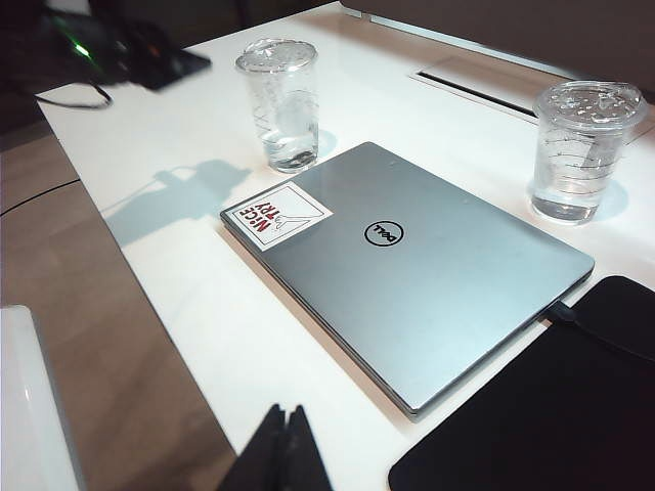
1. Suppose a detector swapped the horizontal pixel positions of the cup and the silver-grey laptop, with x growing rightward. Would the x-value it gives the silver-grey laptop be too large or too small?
too small
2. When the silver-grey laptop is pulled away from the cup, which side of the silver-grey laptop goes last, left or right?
left
